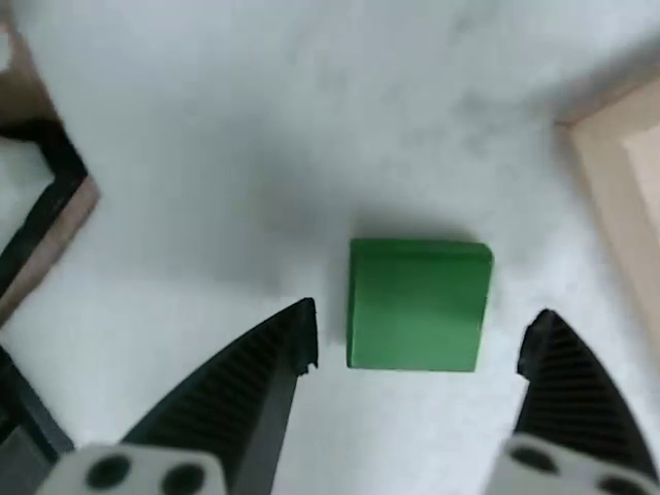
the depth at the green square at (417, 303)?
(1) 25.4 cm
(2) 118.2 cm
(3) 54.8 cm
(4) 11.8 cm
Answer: 4
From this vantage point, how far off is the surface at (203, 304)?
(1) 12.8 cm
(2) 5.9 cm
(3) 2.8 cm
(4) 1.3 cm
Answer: 1
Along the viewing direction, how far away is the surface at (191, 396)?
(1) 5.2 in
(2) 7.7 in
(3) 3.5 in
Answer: 3
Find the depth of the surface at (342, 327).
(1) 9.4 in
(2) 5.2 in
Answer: 2
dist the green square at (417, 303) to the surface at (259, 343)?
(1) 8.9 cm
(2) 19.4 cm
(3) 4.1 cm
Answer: 3
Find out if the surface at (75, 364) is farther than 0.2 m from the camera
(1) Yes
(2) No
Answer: 2
